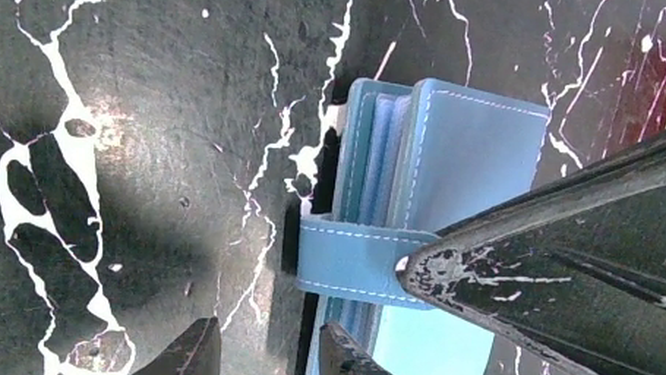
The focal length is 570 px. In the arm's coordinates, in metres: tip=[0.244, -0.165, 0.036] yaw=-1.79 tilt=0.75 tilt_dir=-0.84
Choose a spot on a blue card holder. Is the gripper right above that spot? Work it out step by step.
Blue card holder: at (436, 151)
Spot straight below the gripper: (224, 299)
Gap right in the picture ≈ 0.050 m
Gap up in the picture ≈ 0.045 m
Picture right, in the arm's axes = (cos(yaw), sin(yaw)) = (cos(-1.79), sin(-1.79)) = (-0.217, -0.976)
Picture up, in the arm's axes = (-sin(yaw), cos(yaw)) = (0.976, -0.217)
Move = gap right * picture right + gap up * picture up = 0.050 * (-0.217, -0.976) + 0.045 * (0.976, -0.217) = (0.033, -0.059) m
Goal = tip + move = (0.244, -0.165) + (0.033, -0.059) = (0.277, -0.224) m
Length of the move = sqrt(0.033^2 + (-0.059)^2) = 0.068 m
Lined up (within 0.02 m)? 0.068 >= 0.02, so no
